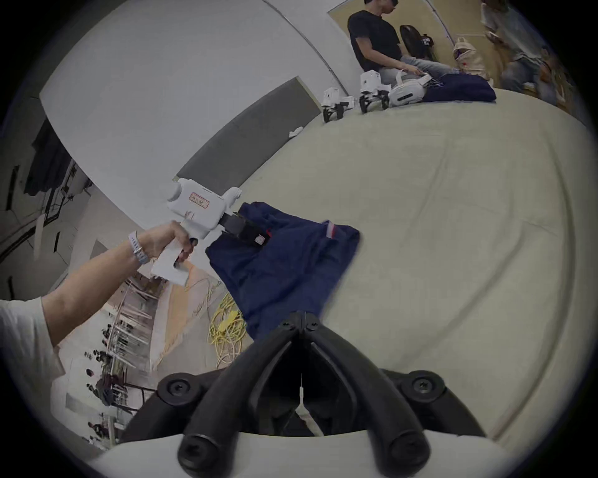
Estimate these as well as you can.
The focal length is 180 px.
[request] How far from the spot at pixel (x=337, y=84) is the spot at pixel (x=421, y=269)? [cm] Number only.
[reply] 178.7
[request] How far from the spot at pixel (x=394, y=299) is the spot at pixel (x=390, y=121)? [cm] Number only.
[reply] 58.9
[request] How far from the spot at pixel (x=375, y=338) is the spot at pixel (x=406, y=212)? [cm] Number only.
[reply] 19.6
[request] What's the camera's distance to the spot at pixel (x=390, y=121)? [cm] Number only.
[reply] 47.0
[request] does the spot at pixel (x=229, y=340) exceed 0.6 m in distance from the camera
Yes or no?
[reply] yes
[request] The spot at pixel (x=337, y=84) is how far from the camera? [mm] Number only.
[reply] 1196
